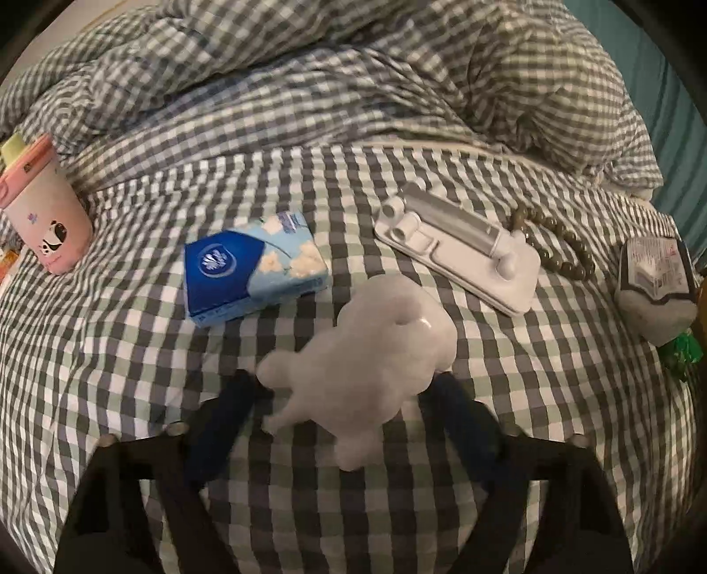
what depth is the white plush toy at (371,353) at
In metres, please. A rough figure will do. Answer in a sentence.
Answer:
Along the camera's viewing axis, the white plush toy at (371,353) is 0.09 m out.
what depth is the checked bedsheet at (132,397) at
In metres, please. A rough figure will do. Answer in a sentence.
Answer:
Along the camera's viewing axis, the checked bedsheet at (132,397) is 0.10 m out.
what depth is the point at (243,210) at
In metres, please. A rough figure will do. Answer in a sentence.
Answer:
Along the camera's viewing axis, the point at (243,210) is 0.18 m out.
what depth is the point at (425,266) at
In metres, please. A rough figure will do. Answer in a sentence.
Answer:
Along the camera's viewing axis, the point at (425,266) is 0.15 m out.
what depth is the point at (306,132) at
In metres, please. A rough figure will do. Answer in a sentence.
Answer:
Along the camera's viewing axis, the point at (306,132) is 0.23 m out.
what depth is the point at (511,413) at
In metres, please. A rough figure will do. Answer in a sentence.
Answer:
Along the camera's viewing axis, the point at (511,413) is 0.10 m out.
